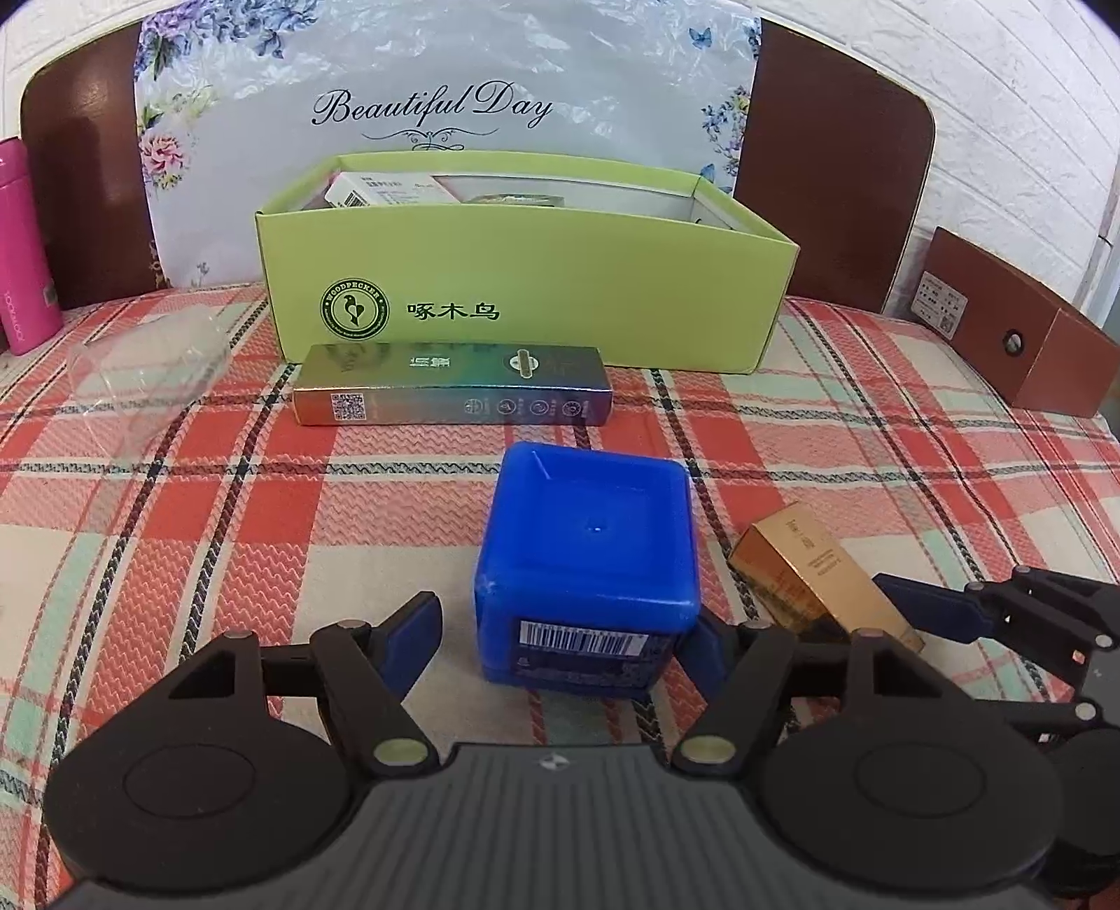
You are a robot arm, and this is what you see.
Query: How far should the jaws open to grab the blue square plastic box at <585, 579>, in cm? Return JSON.
Result: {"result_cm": 5.0}
Query: I'd like the distance from the camera to the green box at <666, 289>. (in cm) Return JSON.
Result: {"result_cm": 24.5}
Query: Out of the brown box at <799, 573> and the blue square plastic box at <585, 579>, which one is the farther away? Return JSON.
Result: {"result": "brown box"}
